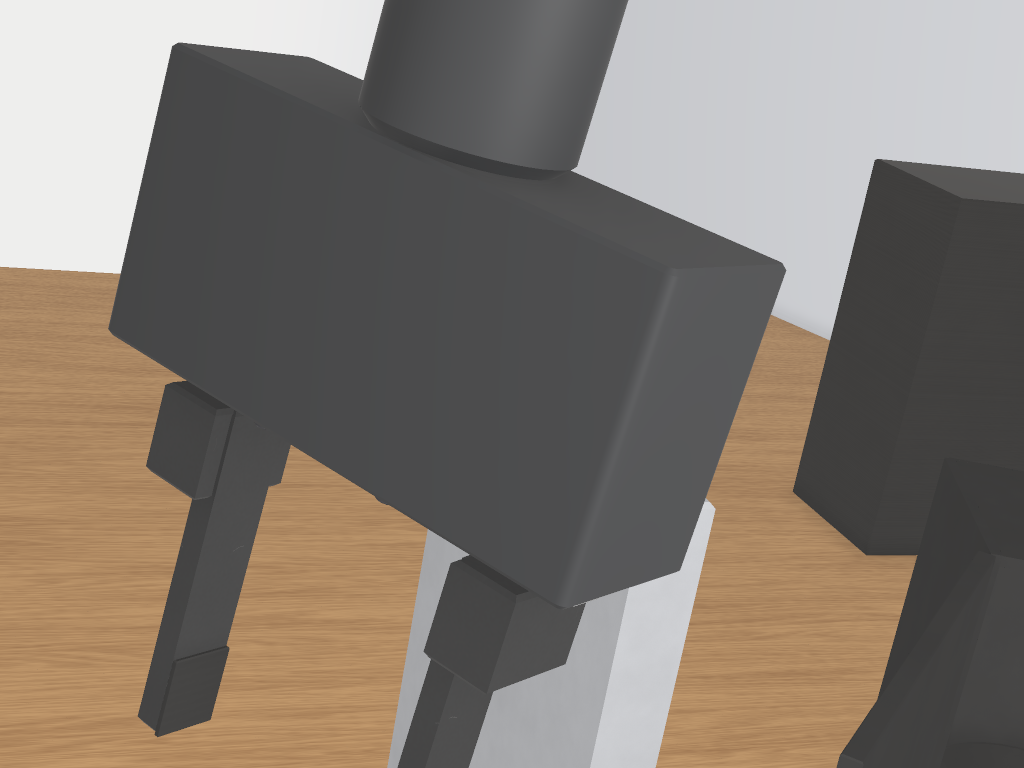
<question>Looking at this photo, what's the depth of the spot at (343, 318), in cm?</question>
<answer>31.4</answer>
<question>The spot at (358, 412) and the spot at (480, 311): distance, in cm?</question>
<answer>3.5</answer>
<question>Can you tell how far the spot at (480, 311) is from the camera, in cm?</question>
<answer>29.5</answer>
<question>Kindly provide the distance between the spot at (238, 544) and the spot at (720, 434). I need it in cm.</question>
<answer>12.0</answer>
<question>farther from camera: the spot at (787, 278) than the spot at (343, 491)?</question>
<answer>Yes.</answer>
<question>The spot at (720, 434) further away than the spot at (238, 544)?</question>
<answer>No.</answer>
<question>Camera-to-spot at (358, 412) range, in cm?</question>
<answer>31.4</answer>
